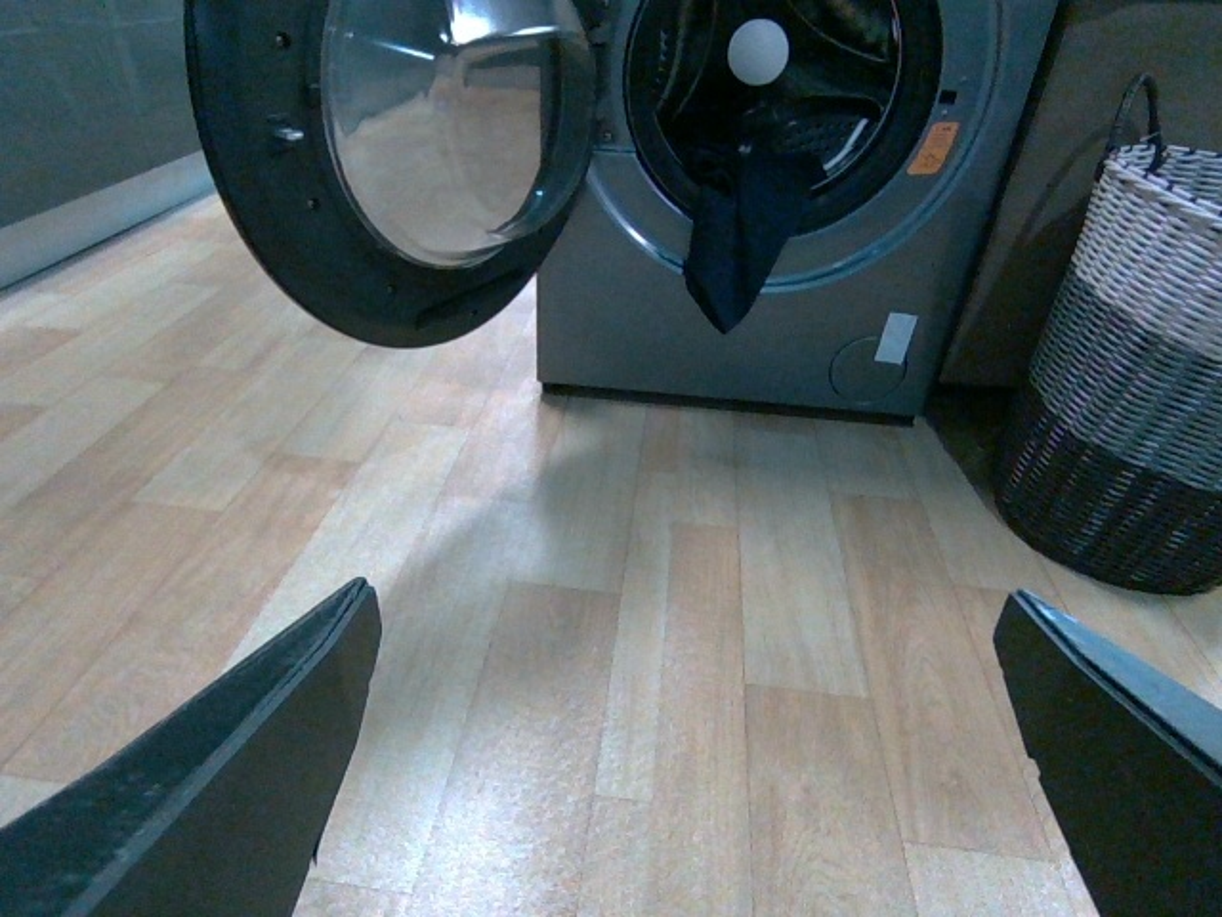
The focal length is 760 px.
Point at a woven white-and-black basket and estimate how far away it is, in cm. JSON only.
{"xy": [1110, 469], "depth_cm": 87.3}
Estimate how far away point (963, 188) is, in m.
0.96
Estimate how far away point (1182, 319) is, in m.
0.77
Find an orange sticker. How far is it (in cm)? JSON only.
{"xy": [940, 138], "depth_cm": 92.1}
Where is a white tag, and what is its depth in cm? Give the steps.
Pixel: (898, 335)
Edge pixels: (888, 361), (904, 314)
Size in the image = sqrt((904 - 888)**2 + (361 - 314)**2) = 50 px
True size ~ 7.1 cm
Depth = focal length * true size / size in the image = 760 * 7.1 / 50 = 107.9 cm
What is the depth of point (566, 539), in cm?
93.3
